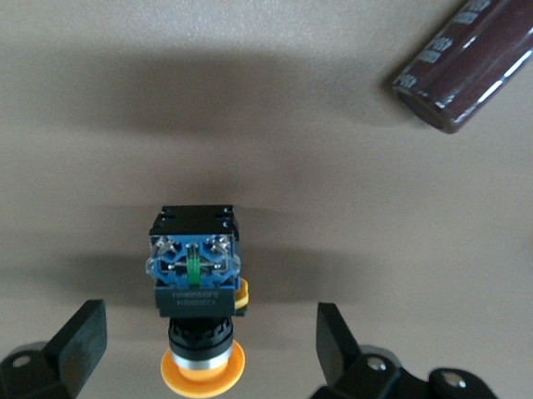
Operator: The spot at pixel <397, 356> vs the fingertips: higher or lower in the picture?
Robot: lower
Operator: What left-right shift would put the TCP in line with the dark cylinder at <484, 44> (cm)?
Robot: 9.3 centimetres to the right
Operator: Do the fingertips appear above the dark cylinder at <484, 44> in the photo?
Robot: no
